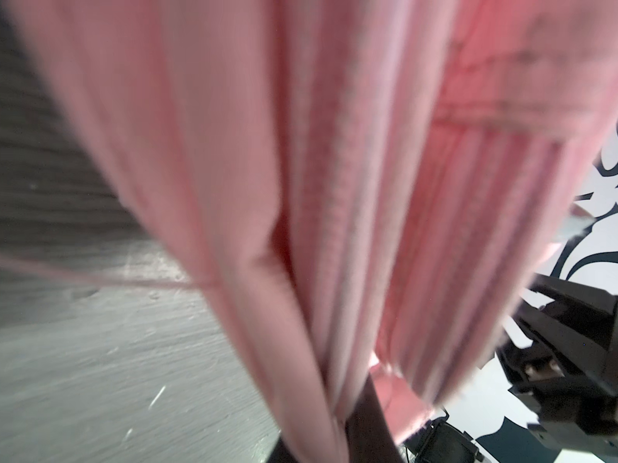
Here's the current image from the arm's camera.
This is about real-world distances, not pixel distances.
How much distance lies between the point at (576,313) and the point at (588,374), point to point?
Approx. 5.4 cm.
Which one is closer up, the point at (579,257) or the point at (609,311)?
The point at (609,311).
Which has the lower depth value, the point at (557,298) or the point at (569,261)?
The point at (557,298).
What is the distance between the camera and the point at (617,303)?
Approx. 15.2 cm.
